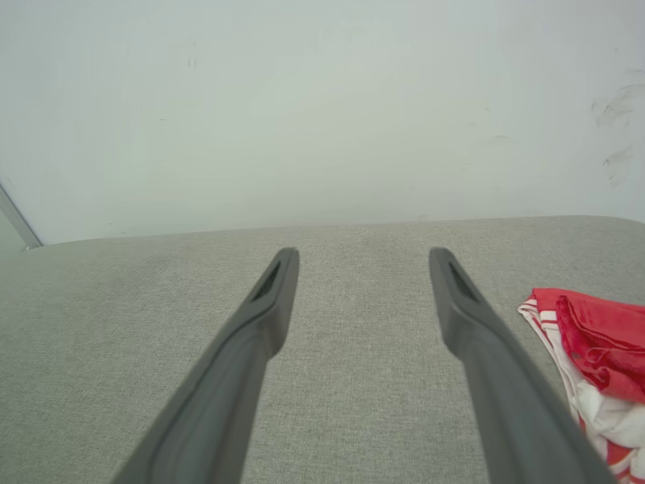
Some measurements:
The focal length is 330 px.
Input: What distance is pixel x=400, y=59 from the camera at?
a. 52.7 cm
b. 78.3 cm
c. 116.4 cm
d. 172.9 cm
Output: a
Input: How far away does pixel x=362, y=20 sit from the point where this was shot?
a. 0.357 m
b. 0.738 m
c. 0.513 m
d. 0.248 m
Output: c
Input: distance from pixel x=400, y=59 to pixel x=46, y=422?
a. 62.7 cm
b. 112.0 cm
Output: a
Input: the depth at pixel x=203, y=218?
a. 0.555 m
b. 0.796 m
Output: b
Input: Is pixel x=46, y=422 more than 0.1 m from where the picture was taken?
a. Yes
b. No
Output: a
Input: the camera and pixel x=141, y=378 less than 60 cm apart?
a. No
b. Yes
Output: b
